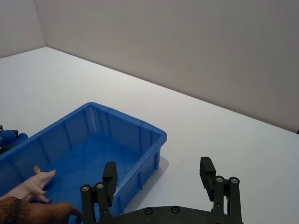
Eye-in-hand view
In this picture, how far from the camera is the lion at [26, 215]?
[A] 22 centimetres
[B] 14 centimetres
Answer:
A
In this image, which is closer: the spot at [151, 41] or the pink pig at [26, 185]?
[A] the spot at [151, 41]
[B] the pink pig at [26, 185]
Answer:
B
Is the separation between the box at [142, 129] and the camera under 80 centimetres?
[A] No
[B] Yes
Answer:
B
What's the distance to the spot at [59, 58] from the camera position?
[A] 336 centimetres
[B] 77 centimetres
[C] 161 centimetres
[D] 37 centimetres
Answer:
B
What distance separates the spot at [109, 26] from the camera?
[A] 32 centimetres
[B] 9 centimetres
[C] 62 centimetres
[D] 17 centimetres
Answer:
C
